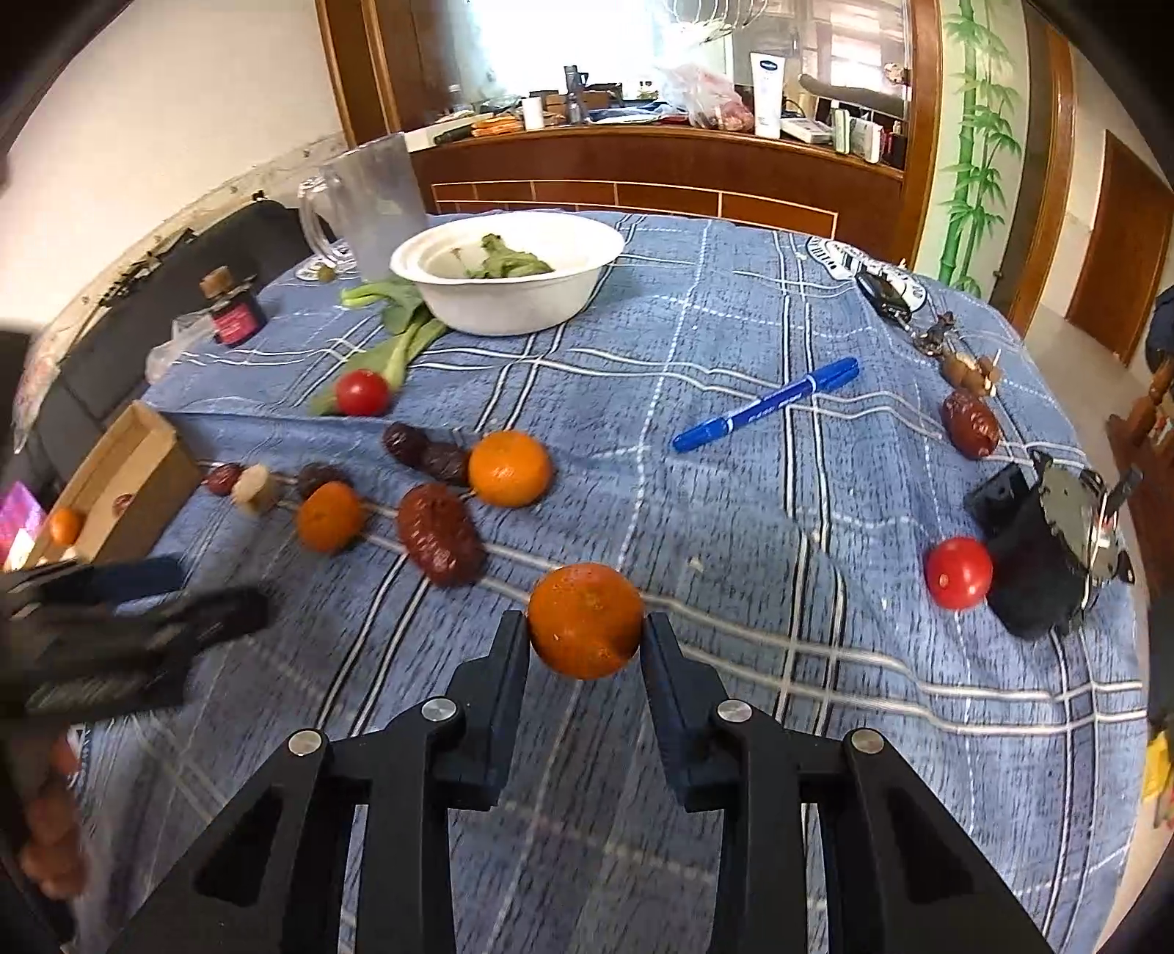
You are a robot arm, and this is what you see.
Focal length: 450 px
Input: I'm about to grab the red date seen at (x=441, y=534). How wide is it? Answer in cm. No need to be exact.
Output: About 3 cm
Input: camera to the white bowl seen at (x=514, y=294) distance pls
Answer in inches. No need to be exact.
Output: About 9 in
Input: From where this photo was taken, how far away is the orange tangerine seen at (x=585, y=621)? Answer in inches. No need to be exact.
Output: About 4 in
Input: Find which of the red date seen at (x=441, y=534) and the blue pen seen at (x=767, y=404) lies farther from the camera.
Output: The blue pen
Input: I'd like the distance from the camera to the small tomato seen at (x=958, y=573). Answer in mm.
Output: About 125 mm
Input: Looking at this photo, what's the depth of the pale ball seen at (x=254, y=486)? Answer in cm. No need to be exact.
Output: About 20 cm
